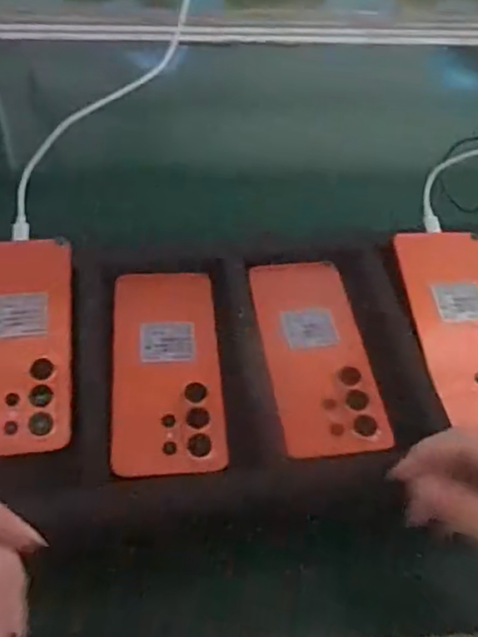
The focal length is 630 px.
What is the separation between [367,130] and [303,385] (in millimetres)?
728

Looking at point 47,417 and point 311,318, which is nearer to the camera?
point 47,417

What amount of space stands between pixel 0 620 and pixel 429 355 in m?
0.339

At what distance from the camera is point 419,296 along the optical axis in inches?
19.83

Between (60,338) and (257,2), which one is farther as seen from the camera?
(257,2)

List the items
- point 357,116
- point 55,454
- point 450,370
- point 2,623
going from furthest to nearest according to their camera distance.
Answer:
point 357,116, point 450,370, point 55,454, point 2,623

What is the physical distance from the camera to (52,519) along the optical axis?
0.422m

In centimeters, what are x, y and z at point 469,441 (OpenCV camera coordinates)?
(12.8, 6.9, 36.0)

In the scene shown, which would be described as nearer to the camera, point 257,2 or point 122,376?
point 122,376

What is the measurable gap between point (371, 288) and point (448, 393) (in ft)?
0.337

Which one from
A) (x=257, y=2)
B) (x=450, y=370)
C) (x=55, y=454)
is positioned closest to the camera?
(x=55, y=454)

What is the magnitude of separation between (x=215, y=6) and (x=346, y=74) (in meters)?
0.377

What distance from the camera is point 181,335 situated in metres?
0.477

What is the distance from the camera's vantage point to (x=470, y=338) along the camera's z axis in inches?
19.30

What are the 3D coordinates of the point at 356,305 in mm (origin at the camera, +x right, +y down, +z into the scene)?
(94, -11, 507)

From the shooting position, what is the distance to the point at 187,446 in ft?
1.391

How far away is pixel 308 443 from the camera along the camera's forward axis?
436 millimetres

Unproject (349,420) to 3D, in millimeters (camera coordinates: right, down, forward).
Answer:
(77, 71, 446)

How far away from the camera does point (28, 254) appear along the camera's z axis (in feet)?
1.596

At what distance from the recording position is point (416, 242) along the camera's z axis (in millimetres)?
526

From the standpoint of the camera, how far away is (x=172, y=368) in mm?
460

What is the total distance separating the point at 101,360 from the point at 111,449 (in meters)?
0.068
